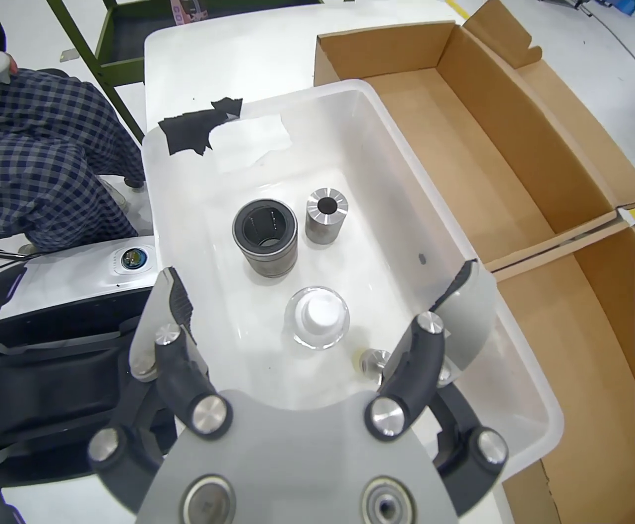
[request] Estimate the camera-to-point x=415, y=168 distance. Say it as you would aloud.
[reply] eighteen centimetres
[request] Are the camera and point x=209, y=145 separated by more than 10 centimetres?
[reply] yes
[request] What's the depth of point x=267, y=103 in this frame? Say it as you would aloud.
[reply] twenty centimetres
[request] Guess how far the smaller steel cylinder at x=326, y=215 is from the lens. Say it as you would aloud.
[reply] twenty-two centimetres
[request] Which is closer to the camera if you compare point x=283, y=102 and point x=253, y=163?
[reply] point x=283, y=102
